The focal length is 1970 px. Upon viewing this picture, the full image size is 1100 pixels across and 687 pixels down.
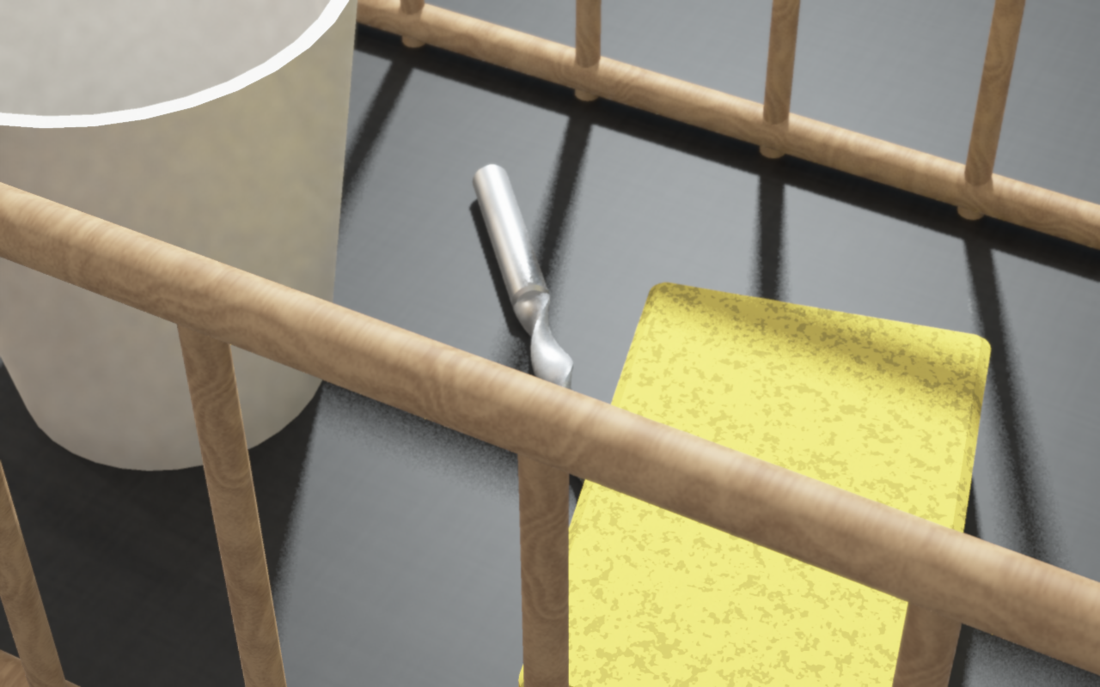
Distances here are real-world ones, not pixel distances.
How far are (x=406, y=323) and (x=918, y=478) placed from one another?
12.4cm

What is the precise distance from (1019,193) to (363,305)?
0.146 m

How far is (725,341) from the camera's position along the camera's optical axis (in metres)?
0.372

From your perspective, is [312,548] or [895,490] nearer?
[895,490]

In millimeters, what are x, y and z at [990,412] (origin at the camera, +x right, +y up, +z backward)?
(90, -14, -401)

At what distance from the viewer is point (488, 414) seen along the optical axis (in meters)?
0.226

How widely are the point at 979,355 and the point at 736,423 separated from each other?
0.163 feet

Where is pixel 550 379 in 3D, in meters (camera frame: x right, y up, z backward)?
(0.000, -0.007, -0.401)

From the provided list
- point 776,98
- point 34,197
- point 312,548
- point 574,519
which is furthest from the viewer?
point 776,98

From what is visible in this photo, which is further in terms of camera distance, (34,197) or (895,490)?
(895,490)

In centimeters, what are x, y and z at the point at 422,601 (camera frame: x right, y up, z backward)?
(-2.4, -4.8, -36.6)

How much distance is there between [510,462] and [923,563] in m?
0.189

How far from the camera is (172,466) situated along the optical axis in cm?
39.0

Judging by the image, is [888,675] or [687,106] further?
[687,106]

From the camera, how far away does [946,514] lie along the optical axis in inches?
13.42

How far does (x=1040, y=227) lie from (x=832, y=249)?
46 mm

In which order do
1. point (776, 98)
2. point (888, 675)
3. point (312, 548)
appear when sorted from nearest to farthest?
point (888, 675) → point (312, 548) → point (776, 98)

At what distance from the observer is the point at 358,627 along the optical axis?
36.2 centimetres

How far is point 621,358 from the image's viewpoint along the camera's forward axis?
0.412m

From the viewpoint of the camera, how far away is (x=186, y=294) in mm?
240

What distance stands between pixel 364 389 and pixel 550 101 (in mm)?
253

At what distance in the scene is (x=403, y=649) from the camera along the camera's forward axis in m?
0.358

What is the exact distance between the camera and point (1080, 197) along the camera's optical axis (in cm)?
44.9
